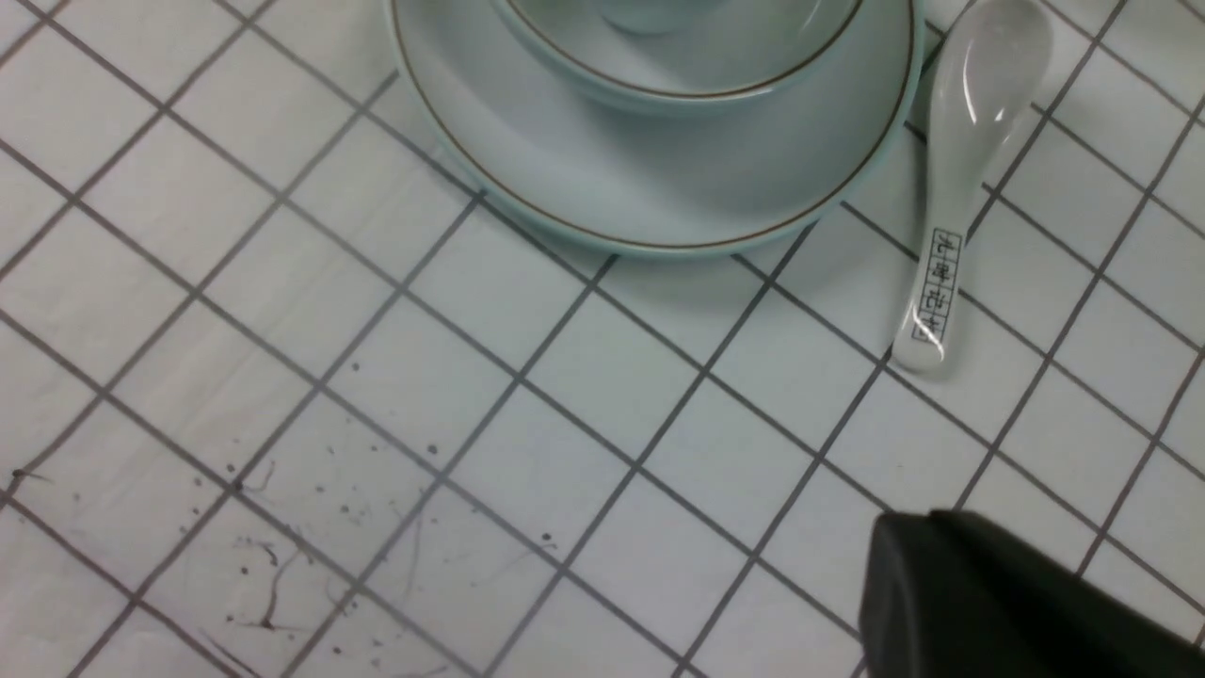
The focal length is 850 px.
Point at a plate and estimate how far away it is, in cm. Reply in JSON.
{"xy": [650, 186], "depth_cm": 28.4}
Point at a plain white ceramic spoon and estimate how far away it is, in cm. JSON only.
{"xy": [993, 59], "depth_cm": 29.6}
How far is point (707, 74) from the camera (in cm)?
26.8
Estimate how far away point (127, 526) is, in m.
0.252
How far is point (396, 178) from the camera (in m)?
0.282
